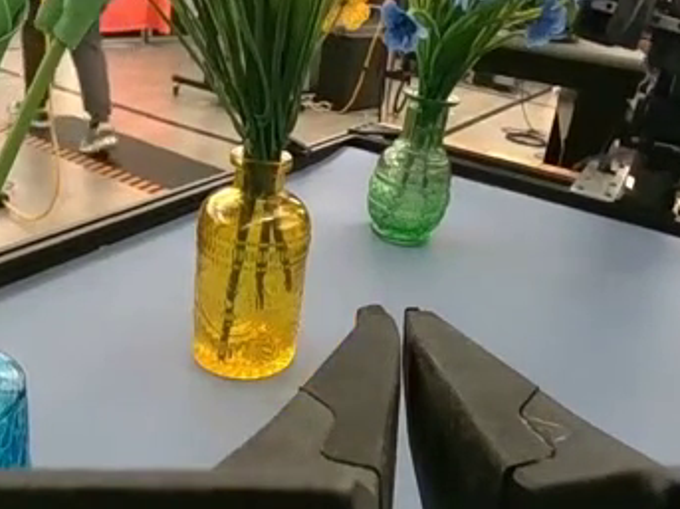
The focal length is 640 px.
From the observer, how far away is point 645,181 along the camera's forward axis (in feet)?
2.27

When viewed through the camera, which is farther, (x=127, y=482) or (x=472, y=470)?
(x=472, y=470)

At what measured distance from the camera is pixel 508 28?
18.23 inches

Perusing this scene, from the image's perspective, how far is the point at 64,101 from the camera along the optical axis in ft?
12.62

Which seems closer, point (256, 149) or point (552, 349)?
point (256, 149)

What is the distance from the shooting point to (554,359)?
43.2 centimetres

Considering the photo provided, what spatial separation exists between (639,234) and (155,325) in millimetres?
510

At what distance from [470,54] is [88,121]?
3.46m

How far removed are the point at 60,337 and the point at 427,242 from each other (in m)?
0.32

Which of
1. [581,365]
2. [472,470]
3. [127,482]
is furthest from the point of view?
[581,365]

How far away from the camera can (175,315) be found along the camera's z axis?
41.9 centimetres

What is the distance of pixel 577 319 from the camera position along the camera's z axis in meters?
0.49

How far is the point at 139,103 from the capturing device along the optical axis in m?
4.06

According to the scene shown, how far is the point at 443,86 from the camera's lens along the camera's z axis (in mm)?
514

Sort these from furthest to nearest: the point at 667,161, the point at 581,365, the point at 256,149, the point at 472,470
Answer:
1. the point at 667,161
2. the point at 581,365
3. the point at 256,149
4. the point at 472,470

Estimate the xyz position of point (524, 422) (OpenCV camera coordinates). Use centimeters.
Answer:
(1.9, 1.7, 6.7)

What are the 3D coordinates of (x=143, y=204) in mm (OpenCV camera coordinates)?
(-165, -42, 541)

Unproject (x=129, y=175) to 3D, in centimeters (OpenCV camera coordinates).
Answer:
(-97.1, -36.8, 295.5)

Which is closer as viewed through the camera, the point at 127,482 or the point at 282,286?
the point at 127,482

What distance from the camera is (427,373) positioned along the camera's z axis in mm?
86

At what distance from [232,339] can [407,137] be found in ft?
0.87

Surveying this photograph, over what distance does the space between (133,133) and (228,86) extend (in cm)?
341.7

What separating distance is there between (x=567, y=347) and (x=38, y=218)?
2386mm
